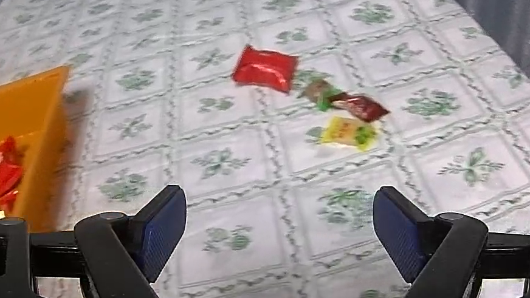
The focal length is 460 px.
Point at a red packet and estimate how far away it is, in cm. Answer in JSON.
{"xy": [258, 67], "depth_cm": 48.2}
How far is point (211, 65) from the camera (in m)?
0.546
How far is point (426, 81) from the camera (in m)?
0.443
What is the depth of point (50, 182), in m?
0.419
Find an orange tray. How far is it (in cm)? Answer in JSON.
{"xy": [25, 108], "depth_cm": 50.0}
